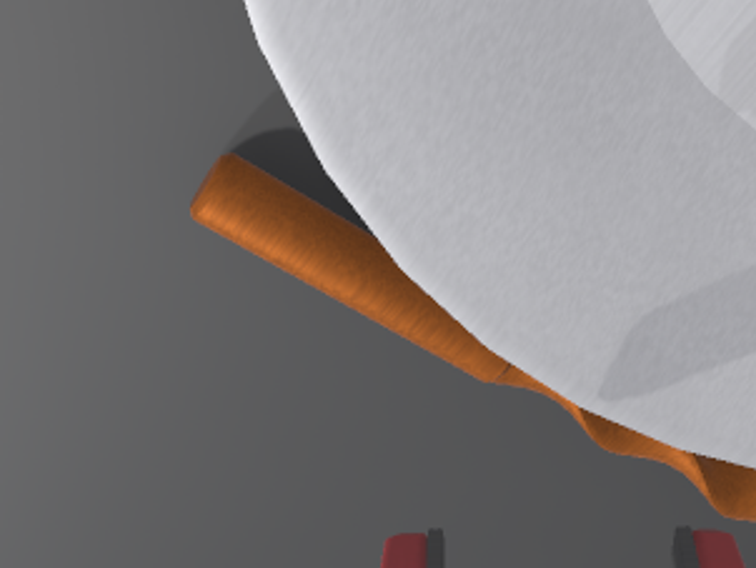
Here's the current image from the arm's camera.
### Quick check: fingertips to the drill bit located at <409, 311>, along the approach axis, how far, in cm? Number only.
3.5

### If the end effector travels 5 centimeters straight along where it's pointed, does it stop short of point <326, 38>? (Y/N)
N

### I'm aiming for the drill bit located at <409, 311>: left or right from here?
left

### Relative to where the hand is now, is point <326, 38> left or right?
left

